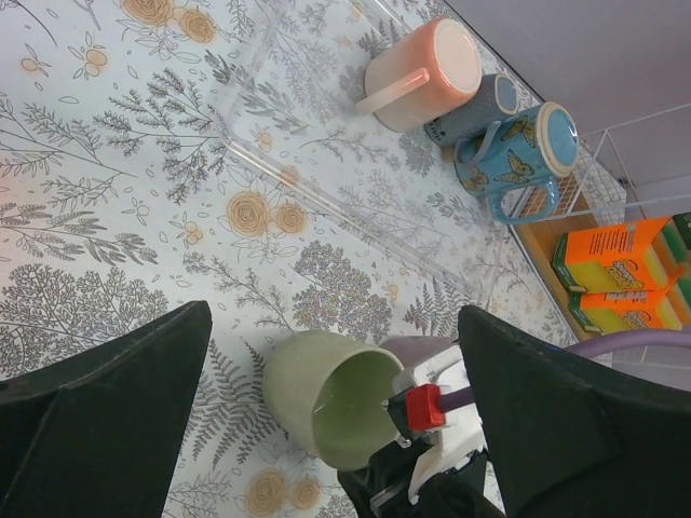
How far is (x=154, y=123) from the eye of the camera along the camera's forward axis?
32.4 cm

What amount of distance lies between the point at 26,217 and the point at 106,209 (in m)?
0.05

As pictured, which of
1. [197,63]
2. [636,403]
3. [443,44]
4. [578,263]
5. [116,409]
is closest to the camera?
[636,403]

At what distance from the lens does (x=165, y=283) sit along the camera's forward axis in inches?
12.64

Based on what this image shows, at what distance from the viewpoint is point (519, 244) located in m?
0.60

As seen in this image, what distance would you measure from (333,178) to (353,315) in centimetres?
13.7

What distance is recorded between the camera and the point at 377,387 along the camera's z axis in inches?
13.50

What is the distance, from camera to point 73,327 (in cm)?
28.5

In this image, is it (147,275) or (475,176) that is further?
(475,176)

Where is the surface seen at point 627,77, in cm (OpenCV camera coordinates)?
(43.1, -27.5, 62.0)

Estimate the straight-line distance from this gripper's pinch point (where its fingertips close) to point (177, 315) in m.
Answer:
0.05

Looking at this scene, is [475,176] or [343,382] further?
[475,176]

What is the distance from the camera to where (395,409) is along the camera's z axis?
0.22 meters

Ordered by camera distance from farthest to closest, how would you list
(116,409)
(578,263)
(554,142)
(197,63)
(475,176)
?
(578,263) > (475,176) > (554,142) > (197,63) > (116,409)

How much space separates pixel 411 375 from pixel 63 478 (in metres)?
0.17

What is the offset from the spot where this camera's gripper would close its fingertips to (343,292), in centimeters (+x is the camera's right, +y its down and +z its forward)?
(0.8, 1.2, 26.9)

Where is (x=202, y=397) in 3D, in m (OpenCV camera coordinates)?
(-0.106, 0.106, 0.332)

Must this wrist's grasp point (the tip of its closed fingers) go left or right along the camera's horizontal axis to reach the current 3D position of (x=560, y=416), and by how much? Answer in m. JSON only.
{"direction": "right", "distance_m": 0.045}

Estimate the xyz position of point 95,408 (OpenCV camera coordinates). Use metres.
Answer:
(-0.046, 0.028, 0.080)

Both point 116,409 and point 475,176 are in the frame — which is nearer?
point 116,409

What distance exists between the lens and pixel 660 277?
548mm

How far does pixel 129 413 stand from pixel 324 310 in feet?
1.03

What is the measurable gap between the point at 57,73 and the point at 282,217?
0.635ft

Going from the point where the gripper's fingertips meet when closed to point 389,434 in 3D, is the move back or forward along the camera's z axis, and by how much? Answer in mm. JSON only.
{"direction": "forward", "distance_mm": 166}

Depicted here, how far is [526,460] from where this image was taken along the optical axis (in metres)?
0.10

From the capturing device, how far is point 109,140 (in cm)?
30.5

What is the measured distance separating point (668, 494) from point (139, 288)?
0.32 metres
